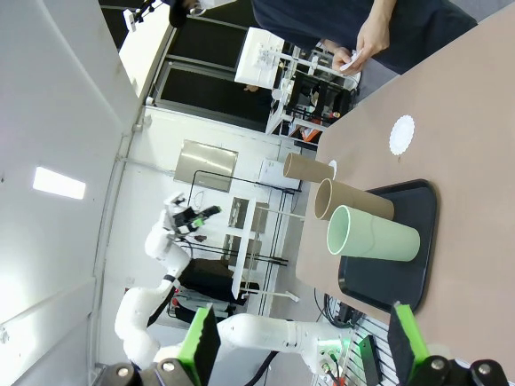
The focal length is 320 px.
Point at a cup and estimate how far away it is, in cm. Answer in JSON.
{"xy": [358, 234], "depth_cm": 51.0}
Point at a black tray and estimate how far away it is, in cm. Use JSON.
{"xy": [376, 281], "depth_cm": 68.0}
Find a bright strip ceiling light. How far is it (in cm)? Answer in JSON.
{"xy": [48, 181], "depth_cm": 216.4}
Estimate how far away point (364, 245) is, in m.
0.521
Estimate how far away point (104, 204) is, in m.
3.713
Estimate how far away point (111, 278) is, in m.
3.914
